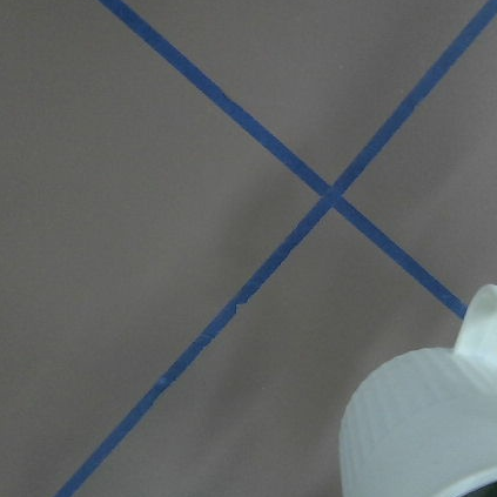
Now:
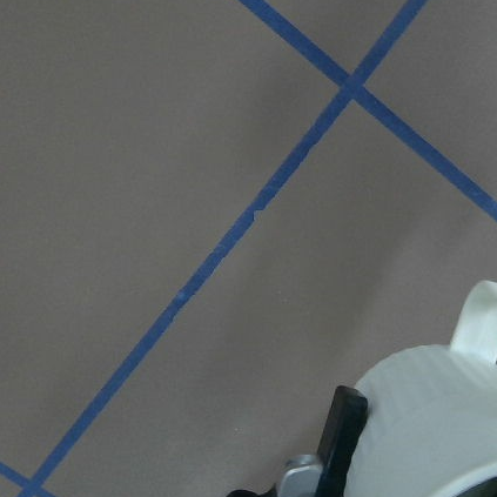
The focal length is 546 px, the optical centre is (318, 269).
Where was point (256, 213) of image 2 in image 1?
[238, 306]
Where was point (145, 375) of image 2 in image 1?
[122, 456]
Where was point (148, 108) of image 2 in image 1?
[142, 207]
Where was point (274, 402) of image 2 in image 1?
[247, 487]
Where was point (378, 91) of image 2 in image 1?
[356, 201]
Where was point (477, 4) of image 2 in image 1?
[447, 129]
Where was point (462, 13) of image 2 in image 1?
[433, 136]
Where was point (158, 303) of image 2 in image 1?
[139, 388]
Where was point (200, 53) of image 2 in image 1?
[193, 161]
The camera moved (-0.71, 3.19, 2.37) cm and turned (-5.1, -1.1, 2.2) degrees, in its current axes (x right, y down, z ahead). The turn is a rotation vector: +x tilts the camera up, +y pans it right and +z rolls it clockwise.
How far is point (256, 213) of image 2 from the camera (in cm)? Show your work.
Match in image 1: (238, 306)
Lens distortion: small
Corrected for the turn = (238, 306) rotated by (5.1, 1.1, -2.2) degrees = (249, 260)
Shift in y = 260 - 213 = 47 px
Pixels from centre = 260 - 269 = -9 px
Depth = (focal length × move down - pixels from centre × move ahead) / shift = (546 × 3.19 - (-9) × 2.37) / 47 = (1741.74 - (-21.33)) / 47 = 1763.07 / 47 = 37.5 cm
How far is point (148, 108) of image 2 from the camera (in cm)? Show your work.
Match in image 1: (142, 207)
Lens distortion: small
Corrected for the turn = (142, 207) rotated by (5.1, 1.1, -2.2) degrees = (148, 164)
Shift in y = 164 - 108 = 56 px
Pixels from centre = 164 - 269 = -105 px
Depth = (focal length × move down - pixels from centre × move ahead) / shift = (546 × 3.19 - (-105) × 2.37) / 56 = (1741.74 - (-248.85)) / 56 = 1990.59 / 56 = 35.5 cm
